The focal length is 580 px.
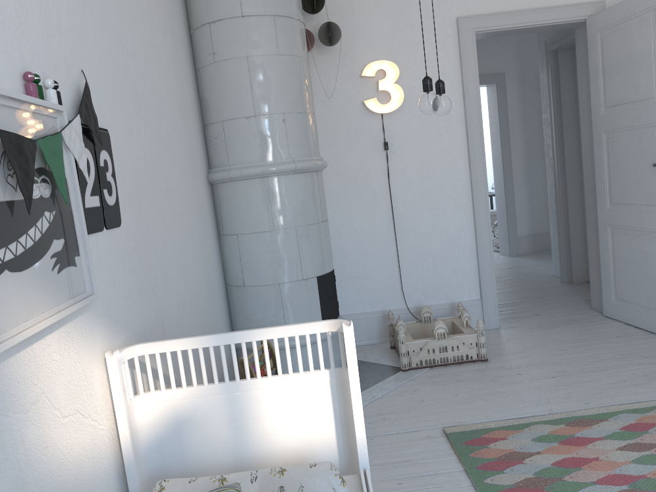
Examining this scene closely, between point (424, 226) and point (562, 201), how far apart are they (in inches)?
71.8

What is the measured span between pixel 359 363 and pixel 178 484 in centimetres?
235

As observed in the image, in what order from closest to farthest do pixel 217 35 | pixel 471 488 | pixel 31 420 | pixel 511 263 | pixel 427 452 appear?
pixel 31 420, pixel 471 488, pixel 427 452, pixel 217 35, pixel 511 263

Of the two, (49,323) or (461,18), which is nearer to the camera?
(49,323)

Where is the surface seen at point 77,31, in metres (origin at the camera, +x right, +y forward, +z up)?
(-0.72, 1.70, 0.62)

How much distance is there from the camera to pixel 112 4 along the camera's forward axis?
208 centimetres

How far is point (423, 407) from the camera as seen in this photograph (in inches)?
117

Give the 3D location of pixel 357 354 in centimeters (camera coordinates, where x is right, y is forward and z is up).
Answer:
(20, 397, -74)

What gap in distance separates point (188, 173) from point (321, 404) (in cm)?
170

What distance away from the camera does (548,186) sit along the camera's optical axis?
5598mm

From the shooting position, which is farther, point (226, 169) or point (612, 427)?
point (226, 169)

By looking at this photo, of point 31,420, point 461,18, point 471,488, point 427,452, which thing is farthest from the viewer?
point 461,18

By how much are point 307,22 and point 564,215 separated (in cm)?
288

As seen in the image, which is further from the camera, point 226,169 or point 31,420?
point 226,169

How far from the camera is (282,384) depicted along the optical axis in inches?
66.3

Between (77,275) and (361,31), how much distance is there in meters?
3.07

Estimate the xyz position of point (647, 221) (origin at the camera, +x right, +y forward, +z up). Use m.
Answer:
(1.98, 3.61, 0.15)

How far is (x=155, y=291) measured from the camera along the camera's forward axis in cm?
215

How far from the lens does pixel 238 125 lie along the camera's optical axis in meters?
3.36

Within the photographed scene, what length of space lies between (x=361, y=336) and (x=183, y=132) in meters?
1.97

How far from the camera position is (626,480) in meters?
2.10

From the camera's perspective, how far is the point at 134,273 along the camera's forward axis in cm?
194

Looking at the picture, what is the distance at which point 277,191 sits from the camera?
3.40 meters
